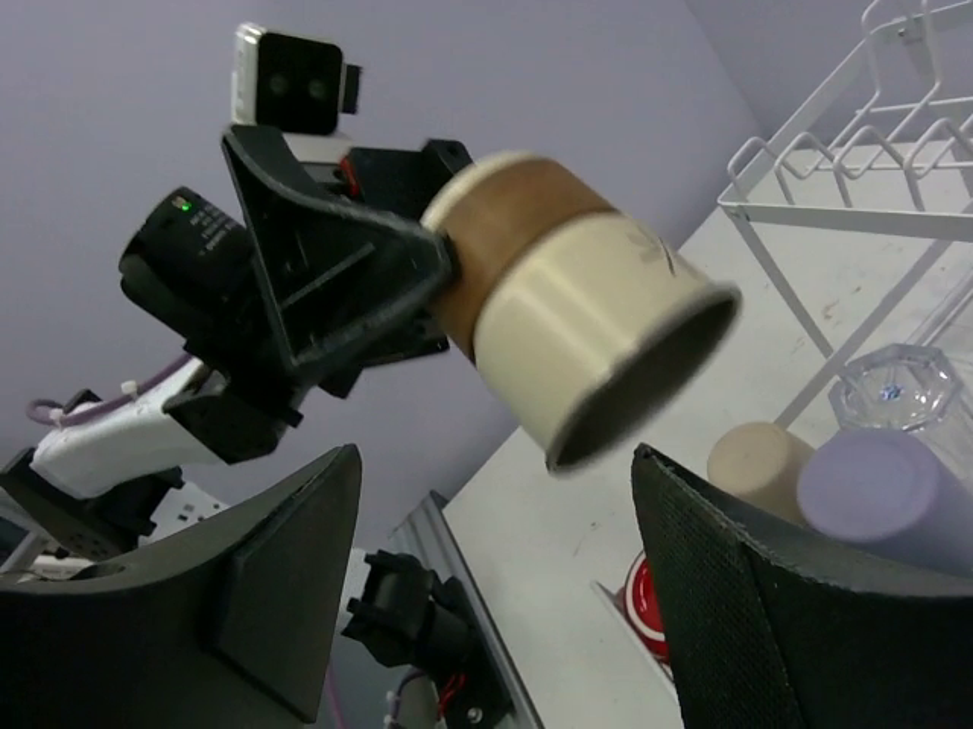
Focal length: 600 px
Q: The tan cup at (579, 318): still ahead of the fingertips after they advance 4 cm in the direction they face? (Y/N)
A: N
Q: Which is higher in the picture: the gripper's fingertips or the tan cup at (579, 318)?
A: the tan cup at (579, 318)
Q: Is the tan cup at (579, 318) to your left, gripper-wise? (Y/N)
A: N
